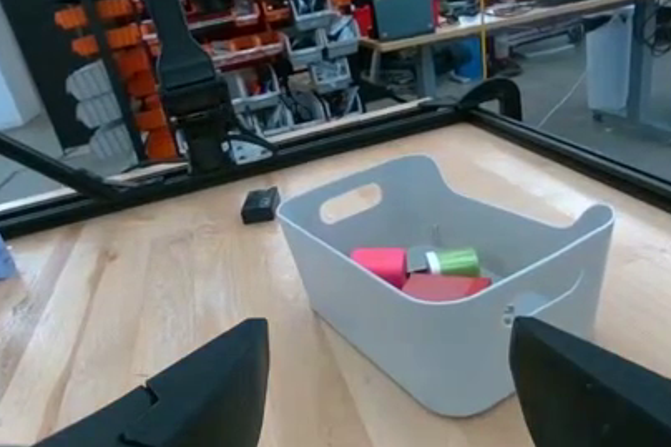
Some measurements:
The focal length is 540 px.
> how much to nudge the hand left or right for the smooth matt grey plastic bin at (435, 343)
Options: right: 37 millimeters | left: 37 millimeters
right: 37 millimeters
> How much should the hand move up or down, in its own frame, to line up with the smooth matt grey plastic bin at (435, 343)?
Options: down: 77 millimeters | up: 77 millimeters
down: 77 millimeters
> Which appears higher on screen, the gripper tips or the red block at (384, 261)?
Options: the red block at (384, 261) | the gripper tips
the red block at (384, 261)
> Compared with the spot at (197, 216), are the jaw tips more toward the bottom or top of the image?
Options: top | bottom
bottom
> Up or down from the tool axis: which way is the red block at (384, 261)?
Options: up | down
down
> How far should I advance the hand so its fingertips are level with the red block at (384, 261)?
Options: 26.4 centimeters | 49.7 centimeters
26.4 centimeters
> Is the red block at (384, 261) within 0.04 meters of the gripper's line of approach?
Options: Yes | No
No
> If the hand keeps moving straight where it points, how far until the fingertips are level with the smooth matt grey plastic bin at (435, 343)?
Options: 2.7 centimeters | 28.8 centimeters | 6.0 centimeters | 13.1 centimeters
13.1 centimeters
